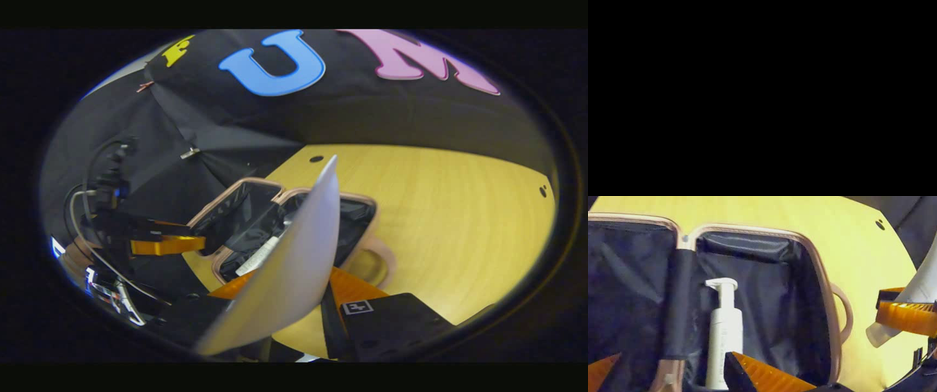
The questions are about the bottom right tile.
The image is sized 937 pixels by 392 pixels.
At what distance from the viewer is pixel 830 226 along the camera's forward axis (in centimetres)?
57.6

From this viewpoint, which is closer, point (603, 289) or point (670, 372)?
point (670, 372)

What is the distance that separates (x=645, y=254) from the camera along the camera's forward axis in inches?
10.92

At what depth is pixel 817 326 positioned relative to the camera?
316 mm

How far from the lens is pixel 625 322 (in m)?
0.24

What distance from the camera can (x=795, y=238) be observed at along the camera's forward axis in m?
0.36

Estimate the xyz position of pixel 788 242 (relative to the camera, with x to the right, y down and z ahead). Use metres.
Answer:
(0.050, -0.101, 0.360)

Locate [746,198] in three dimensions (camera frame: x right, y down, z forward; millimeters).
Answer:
(-27, -284, 505)

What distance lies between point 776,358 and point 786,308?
94mm

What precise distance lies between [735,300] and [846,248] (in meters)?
0.40

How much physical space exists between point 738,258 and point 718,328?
0.500 feet

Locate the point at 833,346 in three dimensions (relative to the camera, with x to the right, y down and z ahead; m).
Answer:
(0.109, 0.086, 0.278)

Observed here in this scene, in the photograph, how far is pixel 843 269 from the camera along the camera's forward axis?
50.0cm

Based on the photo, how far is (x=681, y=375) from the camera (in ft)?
0.70

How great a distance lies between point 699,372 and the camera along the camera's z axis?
0.854ft

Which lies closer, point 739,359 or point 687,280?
point 739,359

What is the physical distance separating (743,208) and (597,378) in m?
0.50

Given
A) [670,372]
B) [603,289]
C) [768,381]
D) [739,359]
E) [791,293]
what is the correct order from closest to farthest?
[768,381]
[739,359]
[670,372]
[603,289]
[791,293]

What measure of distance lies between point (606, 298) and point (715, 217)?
314 millimetres

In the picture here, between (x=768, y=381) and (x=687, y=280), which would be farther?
(x=687, y=280)

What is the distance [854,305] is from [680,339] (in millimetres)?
394

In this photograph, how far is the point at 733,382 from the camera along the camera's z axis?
0.12 metres

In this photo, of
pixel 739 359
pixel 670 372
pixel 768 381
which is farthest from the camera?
pixel 670 372
